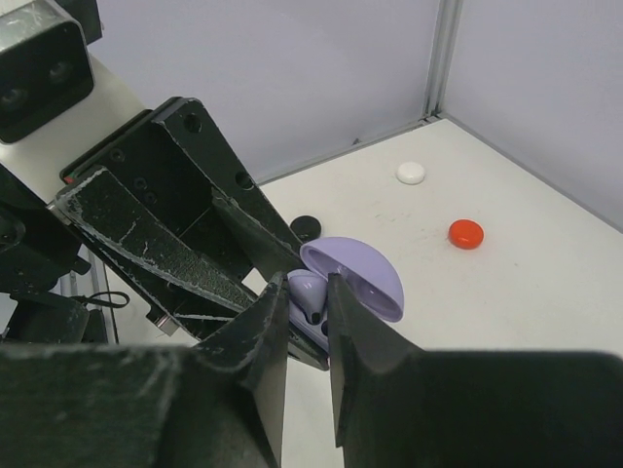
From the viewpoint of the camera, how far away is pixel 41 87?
0.422 feet

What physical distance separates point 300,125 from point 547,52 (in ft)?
1.389

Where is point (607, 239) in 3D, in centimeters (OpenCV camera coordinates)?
(43.3, 0.4, 55.0)

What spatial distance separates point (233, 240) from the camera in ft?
0.671

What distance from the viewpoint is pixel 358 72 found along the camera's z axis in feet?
2.356

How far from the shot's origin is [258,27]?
580mm

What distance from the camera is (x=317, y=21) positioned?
617 mm

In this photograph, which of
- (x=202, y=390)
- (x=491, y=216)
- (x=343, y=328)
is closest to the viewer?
(x=202, y=390)

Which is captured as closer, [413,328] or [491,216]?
[413,328]

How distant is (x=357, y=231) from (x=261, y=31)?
0.345 m

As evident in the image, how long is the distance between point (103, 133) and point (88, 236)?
4.4 centimetres

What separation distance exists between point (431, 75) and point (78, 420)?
885mm

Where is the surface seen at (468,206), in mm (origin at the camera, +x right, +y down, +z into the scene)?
(253, -50, 613)

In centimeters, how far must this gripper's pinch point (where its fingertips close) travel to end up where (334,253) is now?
1.5

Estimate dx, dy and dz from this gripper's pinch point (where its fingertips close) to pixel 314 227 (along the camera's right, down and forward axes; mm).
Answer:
(4, -31, 428)

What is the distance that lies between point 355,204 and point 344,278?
49.3cm

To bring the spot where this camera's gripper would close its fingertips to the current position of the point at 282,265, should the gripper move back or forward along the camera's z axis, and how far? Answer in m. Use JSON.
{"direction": "forward", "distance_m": 0.029}

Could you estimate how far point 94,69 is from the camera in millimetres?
150

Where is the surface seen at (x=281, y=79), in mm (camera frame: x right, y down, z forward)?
(-54, -273, 656)

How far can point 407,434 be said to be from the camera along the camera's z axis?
45 mm

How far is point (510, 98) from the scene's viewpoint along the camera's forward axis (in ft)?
2.187

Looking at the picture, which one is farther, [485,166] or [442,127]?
[442,127]

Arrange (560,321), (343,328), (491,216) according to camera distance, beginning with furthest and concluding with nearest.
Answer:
(491,216) → (560,321) → (343,328)

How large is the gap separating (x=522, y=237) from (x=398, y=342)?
1.848ft

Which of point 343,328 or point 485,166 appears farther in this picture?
point 485,166

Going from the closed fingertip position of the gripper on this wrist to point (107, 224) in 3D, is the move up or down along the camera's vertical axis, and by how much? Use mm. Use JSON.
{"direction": "up", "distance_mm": 22}

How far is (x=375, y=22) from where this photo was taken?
26.16 inches
